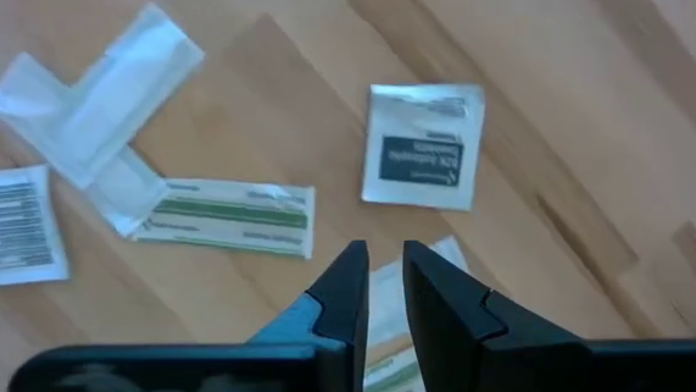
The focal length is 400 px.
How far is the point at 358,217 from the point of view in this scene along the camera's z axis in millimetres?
190

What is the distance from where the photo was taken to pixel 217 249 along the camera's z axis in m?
0.195

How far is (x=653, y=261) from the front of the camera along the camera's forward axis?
0.185 meters

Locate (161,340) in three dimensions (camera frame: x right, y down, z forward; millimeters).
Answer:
(-95, 73, 204)

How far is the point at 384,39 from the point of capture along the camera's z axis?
178mm

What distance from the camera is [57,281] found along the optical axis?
20.2cm

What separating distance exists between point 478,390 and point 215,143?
16.1 centimetres

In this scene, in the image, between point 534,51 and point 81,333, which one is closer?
point 534,51

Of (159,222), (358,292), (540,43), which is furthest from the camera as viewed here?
(159,222)

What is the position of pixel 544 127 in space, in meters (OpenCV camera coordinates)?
(0.090, -0.031, 0.179)

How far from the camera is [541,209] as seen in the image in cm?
18.5

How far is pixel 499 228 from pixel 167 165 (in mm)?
161

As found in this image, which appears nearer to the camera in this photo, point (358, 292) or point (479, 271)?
point (358, 292)

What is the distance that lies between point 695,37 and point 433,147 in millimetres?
124

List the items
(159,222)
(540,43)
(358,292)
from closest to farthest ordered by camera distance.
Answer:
1. (358,292)
2. (540,43)
3. (159,222)

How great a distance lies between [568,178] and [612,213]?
0.027 m

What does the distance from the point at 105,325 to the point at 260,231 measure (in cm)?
9.6

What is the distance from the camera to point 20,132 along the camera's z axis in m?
0.191

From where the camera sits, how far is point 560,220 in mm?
185

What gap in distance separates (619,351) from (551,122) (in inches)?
6.54

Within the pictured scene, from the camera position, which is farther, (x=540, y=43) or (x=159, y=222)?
(x=159, y=222)

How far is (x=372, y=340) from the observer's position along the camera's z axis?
19.7 cm

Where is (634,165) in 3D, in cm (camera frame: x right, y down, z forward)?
(13.2, -1.4, 17.9)
